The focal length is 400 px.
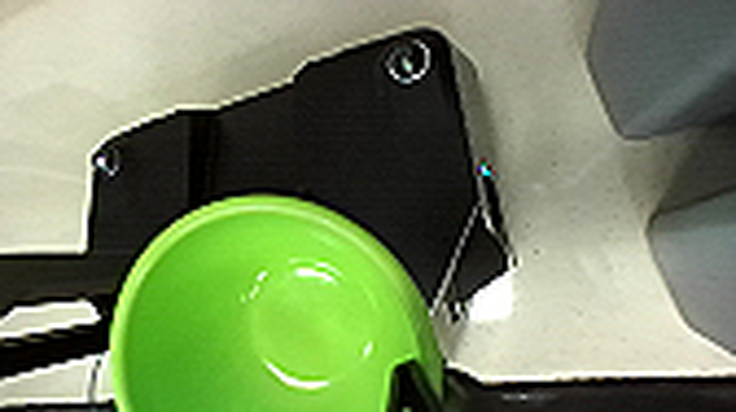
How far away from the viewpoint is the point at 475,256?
1.470ft

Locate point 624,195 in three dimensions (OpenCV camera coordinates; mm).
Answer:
(418, -18, 643)

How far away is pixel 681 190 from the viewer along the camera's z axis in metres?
0.647

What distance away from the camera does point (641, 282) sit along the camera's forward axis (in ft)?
2.063

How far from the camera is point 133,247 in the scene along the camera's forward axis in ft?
2.024

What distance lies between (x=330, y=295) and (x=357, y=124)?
1.194ft

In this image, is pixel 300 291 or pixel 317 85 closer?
pixel 300 291

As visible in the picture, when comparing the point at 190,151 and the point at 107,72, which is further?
the point at 107,72

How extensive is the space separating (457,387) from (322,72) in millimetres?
501

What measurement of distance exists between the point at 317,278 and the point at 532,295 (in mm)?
609

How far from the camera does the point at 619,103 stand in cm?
64.3

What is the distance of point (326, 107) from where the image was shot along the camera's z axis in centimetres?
53.4

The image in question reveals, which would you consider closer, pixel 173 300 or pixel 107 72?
pixel 173 300

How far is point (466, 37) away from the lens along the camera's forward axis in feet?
2.481

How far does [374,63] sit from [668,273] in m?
0.541

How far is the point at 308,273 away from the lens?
0.585 feet

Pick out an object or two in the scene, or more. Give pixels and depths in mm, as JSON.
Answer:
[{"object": "green bowl", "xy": [269, 313], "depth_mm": 182}]

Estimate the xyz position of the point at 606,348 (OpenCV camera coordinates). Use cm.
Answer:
(39.1, 23.4, 64.7)
